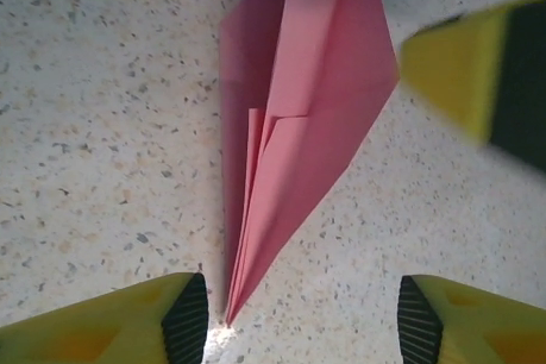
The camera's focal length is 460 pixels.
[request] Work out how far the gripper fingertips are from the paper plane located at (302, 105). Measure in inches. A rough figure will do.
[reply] 5 inches.
